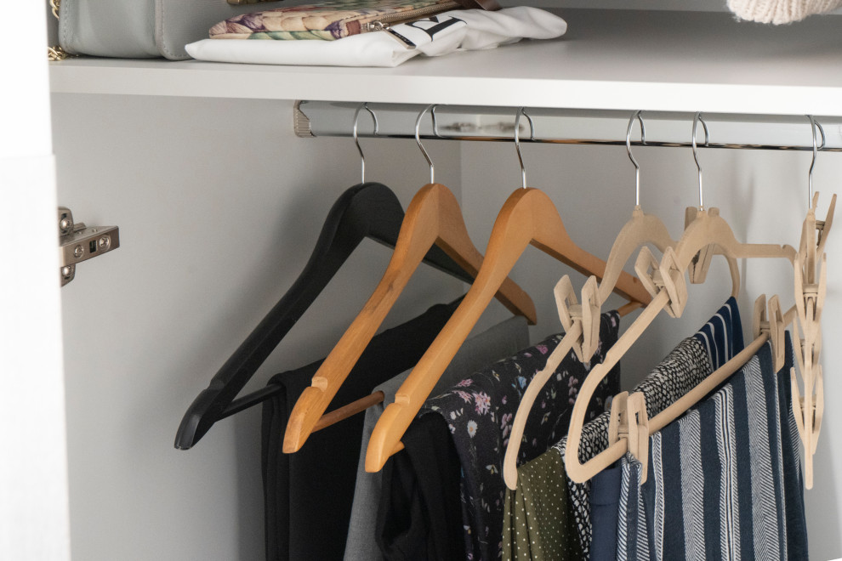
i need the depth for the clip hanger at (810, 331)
Approximately 0.946 m.
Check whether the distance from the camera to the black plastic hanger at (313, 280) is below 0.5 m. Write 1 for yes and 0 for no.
0
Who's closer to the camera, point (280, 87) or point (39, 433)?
It looks like point (39, 433) is nearer.
